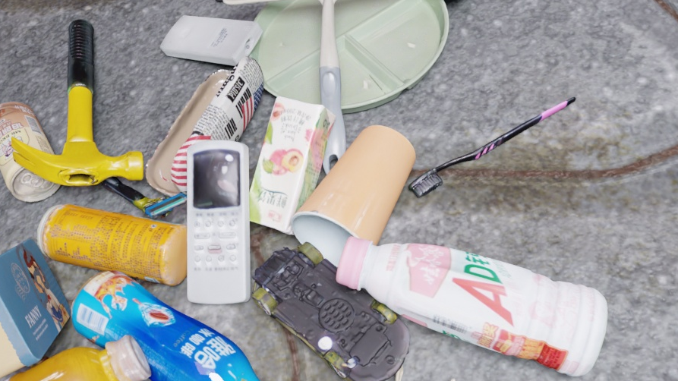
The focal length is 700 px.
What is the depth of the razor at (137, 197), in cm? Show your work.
Edge pixels: (102, 183), (185, 202)
True size across the view ≈ 8.6 cm
Size in the image = sqrt((185 - 102)^2 + (202 - 183)^2) = 85 px
Depth = focal length * true size / size in the image = 700 * 8.6 / 85 = 70.8 cm
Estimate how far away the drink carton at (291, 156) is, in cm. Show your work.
Edge pixels: (306, 102), (270, 228)
True size across the view ≈ 12.4 cm
Size in the image = sqrt((306 - 270)^2 + (228 - 102)^2) = 131 px
Depth = focal length * true size / size in the image = 700 * 12.4 / 131 = 66.3 cm
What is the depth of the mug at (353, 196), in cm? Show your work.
Edge pixels: (407, 138), (318, 250)
True size across the view ≈ 13.1 cm
Size in the image = sqrt((407 - 318)^2 + (250 - 138)^2) = 143 px
Depth = focal length * true size / size in the image = 700 * 13.1 / 143 = 64.1 cm
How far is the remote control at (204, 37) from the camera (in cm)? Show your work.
Edge pixels: (165, 36), (256, 45)
True size across the view ≈ 10.8 cm
Size in the image = sqrt((256 - 165)^2 + (45 - 36)^2) = 91 px
Depth = focal length * true size / size in the image = 700 * 10.8 / 91 = 83.1 cm
